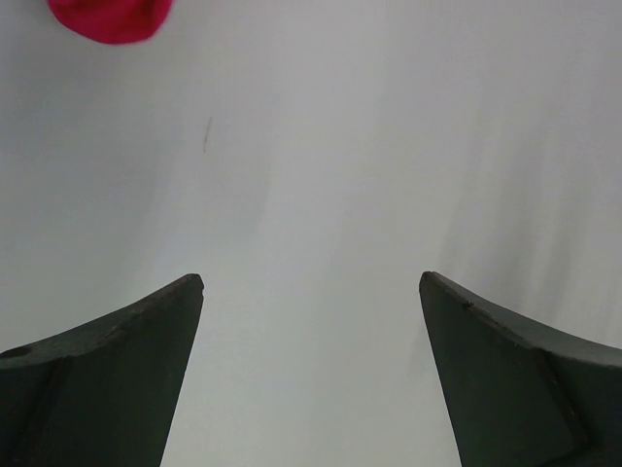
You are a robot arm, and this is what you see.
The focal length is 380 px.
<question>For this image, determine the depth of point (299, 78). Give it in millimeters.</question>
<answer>Around 289 mm.</answer>
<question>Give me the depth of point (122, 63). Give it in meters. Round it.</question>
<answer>Around 0.23 m.</answer>
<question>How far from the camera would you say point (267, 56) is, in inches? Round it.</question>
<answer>Around 11 in.</answer>
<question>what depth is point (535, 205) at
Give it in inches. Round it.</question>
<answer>Around 18 in.</answer>
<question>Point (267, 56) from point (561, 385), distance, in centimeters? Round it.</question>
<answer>Around 27 cm.</answer>
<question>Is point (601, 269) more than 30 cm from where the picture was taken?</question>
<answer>Yes.</answer>
